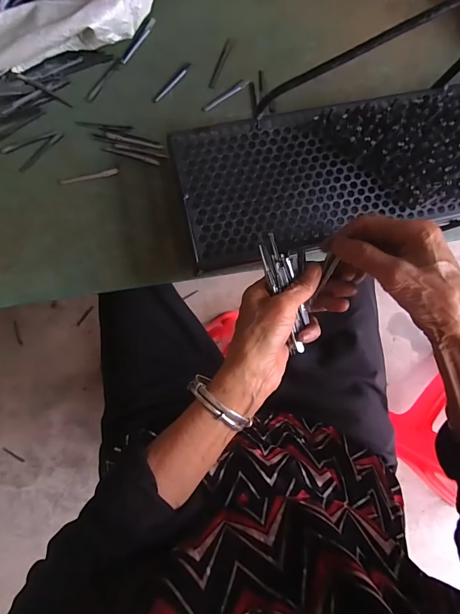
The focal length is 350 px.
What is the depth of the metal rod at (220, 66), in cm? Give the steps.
Endpoints: (231, 39), (209, 88)
Physical span ≈ 6.6 cm
Span in the image = √((231 - 209)² + (88 - 39)²) = 54 px
Distance from the camera = focal length · physical span / span in the image = 350 · 6.6 / 54 = 42.8 cm
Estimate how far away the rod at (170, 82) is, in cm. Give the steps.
Endpoints: (190, 63), (154, 102)
Physical span ≈ 6.5 cm
Span in the image = √((190 - 154)² + (102 - 63)²) = 53 px
Distance from the camera = focal length · physical span / span in the image = 350 · 6.5 / 53 = 42.9 cm
